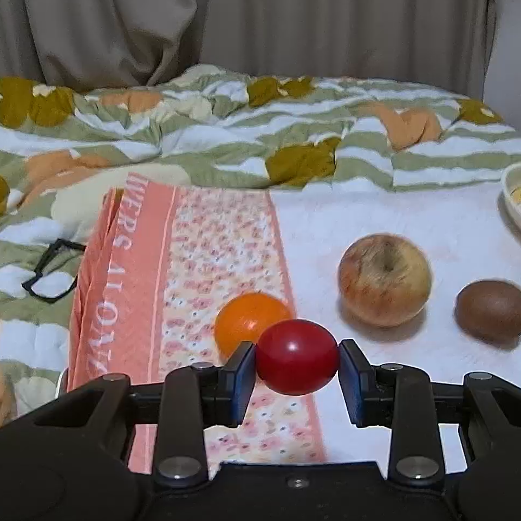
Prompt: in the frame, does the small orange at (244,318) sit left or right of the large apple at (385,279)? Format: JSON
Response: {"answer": "left"}

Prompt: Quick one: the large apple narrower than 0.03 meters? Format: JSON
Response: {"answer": false}

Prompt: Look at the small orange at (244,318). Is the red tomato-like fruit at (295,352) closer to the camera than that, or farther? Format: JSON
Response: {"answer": "closer"}

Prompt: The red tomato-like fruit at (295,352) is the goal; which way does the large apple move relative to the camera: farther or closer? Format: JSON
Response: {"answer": "closer"}

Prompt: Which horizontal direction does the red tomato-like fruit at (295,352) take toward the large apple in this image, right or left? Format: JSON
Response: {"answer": "right"}

